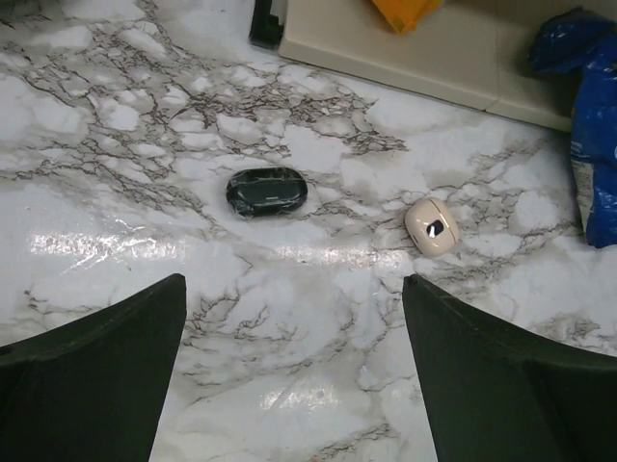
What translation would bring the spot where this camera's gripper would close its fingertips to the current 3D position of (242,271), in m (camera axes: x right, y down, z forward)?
(-0.050, 0.011, 0.161)

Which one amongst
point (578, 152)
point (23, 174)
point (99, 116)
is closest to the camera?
point (23, 174)

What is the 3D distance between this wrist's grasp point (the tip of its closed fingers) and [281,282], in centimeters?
17.2

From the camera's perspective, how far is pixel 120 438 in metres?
0.097

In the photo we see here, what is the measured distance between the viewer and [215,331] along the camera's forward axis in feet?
0.977

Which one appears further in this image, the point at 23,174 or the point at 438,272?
the point at 438,272

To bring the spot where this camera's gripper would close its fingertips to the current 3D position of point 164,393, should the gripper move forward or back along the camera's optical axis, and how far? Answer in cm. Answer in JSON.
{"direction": "back", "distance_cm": 2.2}

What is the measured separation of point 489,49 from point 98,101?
377 millimetres

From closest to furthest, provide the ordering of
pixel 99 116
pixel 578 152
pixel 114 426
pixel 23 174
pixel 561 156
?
pixel 114 426, pixel 23 174, pixel 99 116, pixel 578 152, pixel 561 156

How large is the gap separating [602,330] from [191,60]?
1.708ft

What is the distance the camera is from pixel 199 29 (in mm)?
323

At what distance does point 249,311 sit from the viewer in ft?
1.010

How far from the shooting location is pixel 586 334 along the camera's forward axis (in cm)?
42.2

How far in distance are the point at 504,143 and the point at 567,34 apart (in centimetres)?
11.2

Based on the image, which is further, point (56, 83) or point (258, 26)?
point (258, 26)

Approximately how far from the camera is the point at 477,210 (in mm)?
394

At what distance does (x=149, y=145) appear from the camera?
299 mm

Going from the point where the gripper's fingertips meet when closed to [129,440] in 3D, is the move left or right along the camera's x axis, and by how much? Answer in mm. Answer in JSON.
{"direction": "left", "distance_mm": 43}

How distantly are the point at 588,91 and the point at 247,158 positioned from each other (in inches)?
12.70

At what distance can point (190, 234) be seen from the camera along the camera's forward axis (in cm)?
30.1

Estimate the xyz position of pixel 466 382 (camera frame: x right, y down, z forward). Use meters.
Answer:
(0.037, 0.035, 0.089)

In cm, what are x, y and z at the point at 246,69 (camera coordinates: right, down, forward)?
(-5.7, -14.7, 33.2)

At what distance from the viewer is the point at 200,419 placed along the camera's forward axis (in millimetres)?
287

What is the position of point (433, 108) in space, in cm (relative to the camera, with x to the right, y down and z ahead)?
(12.7, -13.3, 39.2)

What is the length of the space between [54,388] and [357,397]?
0.963 ft
